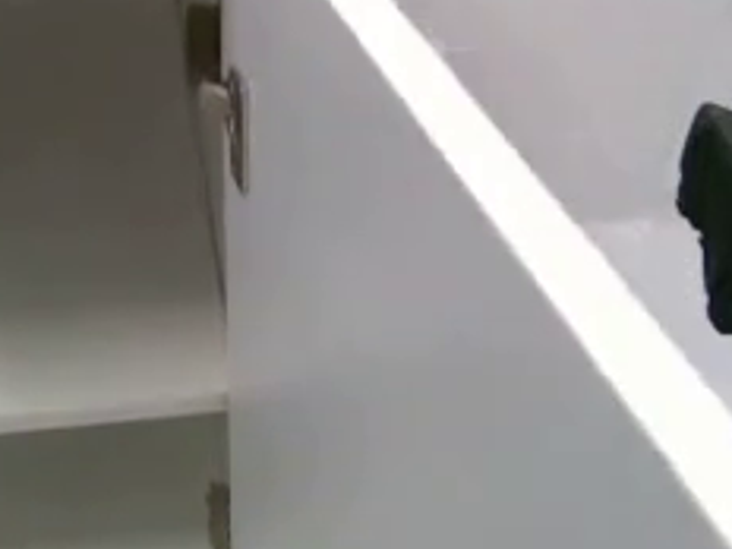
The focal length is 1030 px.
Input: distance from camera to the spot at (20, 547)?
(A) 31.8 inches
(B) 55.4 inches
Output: (A) 31.8 inches
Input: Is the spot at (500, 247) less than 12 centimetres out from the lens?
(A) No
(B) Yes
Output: (A) No
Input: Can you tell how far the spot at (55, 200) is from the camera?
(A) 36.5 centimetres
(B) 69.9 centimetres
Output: (B) 69.9 centimetres
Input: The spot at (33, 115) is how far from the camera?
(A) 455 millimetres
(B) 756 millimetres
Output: (B) 756 millimetres
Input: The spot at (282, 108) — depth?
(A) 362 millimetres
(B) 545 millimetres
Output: (A) 362 millimetres
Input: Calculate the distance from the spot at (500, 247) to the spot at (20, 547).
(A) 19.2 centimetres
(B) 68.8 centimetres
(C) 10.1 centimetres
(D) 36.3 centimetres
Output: (B) 68.8 centimetres
